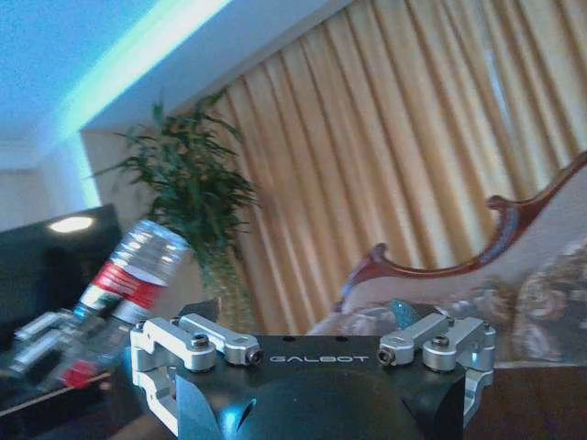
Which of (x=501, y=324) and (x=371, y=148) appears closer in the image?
(x=501, y=324)

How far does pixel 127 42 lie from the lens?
2158mm

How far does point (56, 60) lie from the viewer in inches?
84.84

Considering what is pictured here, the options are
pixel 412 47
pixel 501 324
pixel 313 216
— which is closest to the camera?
pixel 501 324

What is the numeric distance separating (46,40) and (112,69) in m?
0.378

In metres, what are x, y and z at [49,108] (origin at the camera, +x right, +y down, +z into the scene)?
(-1.786, -0.848, 2.637)

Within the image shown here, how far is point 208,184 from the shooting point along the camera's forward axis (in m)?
2.143

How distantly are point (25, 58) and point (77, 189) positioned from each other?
960 mm

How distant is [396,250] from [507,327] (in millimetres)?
1004

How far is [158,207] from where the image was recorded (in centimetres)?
218.3

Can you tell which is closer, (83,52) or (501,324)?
(501,324)

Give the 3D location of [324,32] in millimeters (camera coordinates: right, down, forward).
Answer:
(226, -1253, 2348)

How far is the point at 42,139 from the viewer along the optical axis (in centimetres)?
285.9

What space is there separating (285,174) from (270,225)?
0.415 m

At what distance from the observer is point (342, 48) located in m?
2.297

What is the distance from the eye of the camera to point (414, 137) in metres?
2.132

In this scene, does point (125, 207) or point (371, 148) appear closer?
point (371, 148)

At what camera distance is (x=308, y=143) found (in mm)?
2514

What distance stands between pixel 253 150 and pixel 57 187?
1621mm

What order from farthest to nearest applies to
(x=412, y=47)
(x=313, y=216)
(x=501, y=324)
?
(x=313, y=216)
(x=412, y=47)
(x=501, y=324)

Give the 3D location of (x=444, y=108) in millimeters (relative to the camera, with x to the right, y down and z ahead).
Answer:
(878, -649, 2029)

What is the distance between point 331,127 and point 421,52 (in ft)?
2.257

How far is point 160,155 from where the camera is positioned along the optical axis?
2297mm
